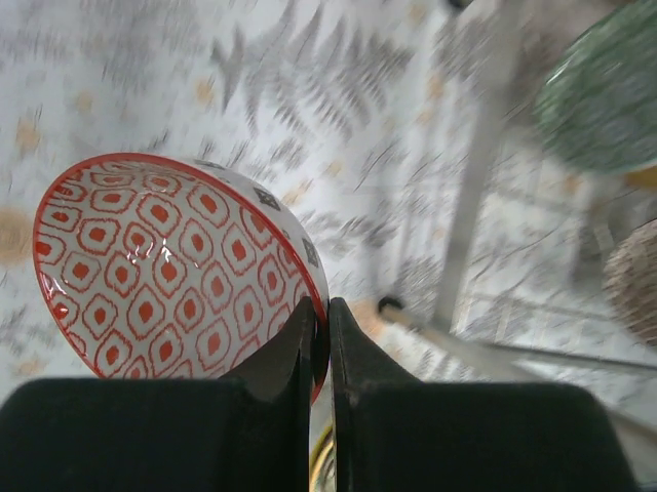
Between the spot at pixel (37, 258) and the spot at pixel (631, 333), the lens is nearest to the spot at pixel (37, 258).
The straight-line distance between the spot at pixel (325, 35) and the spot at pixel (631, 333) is 350 mm.
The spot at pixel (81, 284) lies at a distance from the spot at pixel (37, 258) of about 18 mm.
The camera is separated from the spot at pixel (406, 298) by 345 mm.
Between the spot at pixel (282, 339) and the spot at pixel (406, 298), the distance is 258 mm.
